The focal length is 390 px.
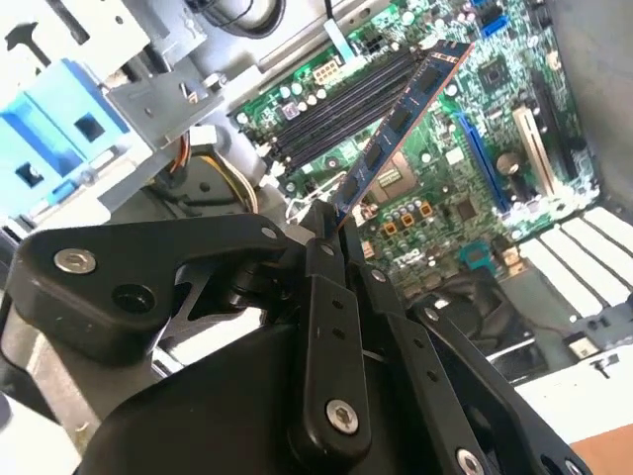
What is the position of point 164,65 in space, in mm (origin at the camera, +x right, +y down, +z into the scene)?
(-108, -122, 278)

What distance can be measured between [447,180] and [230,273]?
0.295 meters

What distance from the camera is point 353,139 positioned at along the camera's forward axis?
0.336 meters

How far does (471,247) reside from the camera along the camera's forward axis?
38.1 centimetres

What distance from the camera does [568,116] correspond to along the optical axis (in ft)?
1.064

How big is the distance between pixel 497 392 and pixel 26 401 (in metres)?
0.100

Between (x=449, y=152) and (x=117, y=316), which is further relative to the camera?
(x=449, y=152)

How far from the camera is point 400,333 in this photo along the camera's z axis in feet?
0.295

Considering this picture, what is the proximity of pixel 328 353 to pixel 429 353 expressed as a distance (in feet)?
0.089

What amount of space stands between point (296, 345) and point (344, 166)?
0.280 metres

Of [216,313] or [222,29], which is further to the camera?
[222,29]

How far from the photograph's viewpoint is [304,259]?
4.26 inches

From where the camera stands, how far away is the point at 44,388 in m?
0.067

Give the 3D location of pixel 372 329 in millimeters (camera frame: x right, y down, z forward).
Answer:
(14, 23, 99)

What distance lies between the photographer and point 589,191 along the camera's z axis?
0.355m

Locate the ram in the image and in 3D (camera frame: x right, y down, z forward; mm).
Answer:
[406, 108], at (33, -47, 142)

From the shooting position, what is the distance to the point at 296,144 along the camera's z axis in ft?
1.090
